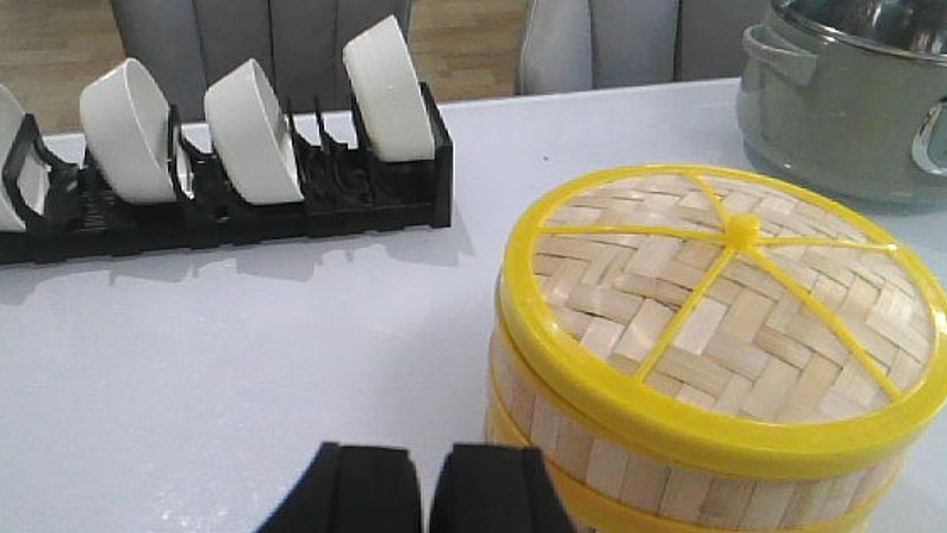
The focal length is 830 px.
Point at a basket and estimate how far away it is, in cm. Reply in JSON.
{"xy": [725, 357], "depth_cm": 37.2}
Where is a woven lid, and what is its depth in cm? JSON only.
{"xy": [734, 323], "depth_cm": 38.3}
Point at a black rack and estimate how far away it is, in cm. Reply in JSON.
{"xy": [355, 194], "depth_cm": 71.1}
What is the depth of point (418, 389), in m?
0.561
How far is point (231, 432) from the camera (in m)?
0.529
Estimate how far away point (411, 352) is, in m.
0.590
